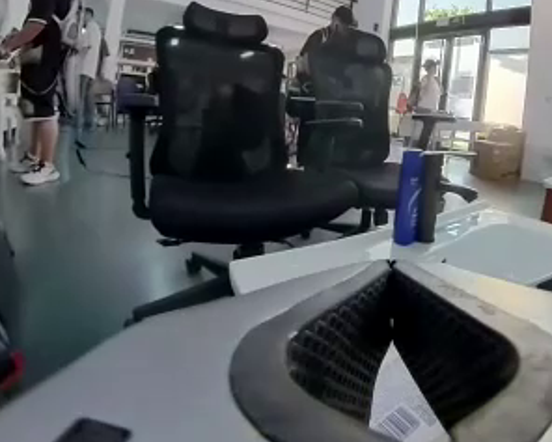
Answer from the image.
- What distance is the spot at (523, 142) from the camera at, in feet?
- 9.2 feet
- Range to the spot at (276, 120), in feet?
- 3.6 feet
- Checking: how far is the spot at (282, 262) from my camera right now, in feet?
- 1.5 feet
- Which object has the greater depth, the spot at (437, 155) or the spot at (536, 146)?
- the spot at (536, 146)
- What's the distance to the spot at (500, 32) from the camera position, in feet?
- 9.1 feet
